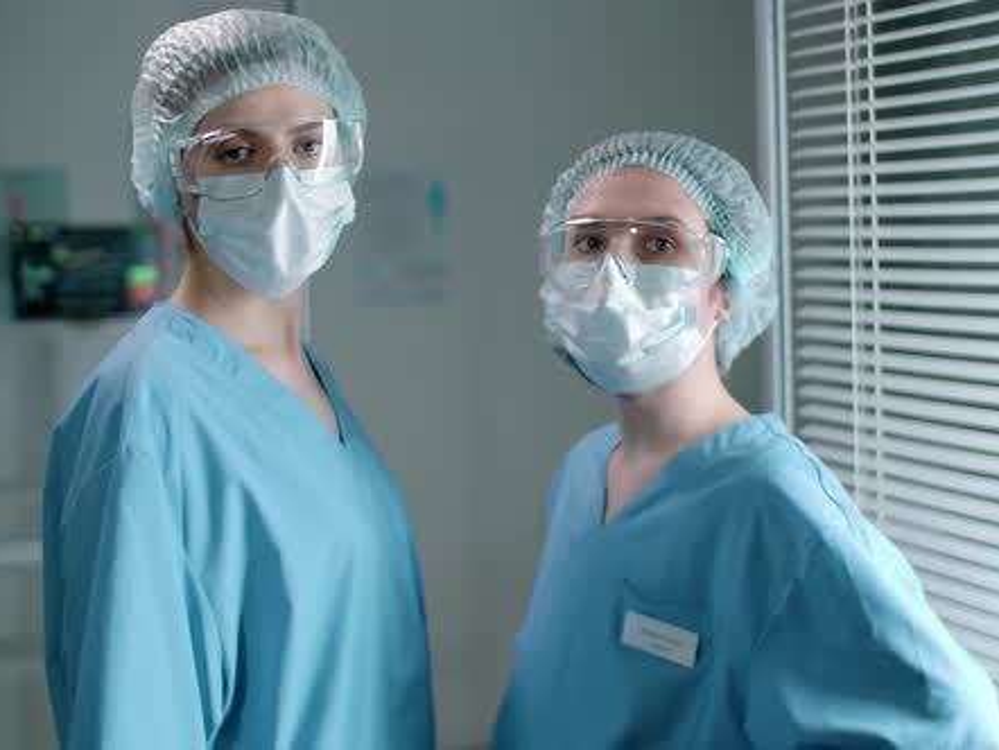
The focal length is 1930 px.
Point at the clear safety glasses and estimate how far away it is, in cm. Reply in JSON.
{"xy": [263, 152], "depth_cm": 155.3}
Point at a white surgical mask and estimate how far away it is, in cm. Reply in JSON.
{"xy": [624, 324], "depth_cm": 155.5}
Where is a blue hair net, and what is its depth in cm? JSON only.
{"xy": [717, 206], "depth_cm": 160.9}
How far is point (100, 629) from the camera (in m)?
1.393
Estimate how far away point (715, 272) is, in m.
1.602
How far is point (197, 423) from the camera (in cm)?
148.8
